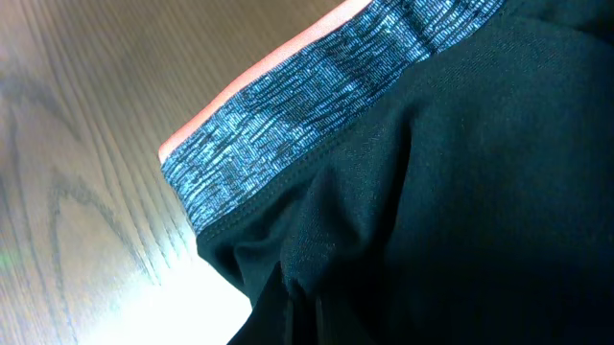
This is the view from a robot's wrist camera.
distance from camera to the spot at [99, 268] (inches)? Round it. Format: JSON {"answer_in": 8}
Depth-wise, the spot at [498, 104] or the spot at [234, 162]: which comes first? Format: JSON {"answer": "spot at [498, 104]"}
Checking: how far is the spot at [263, 56] from my camera right now (inches)? Round it. Format: JSON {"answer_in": 6}
Under 4 inches from the camera, the spot at [174, 241]? Format: JSON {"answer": false}
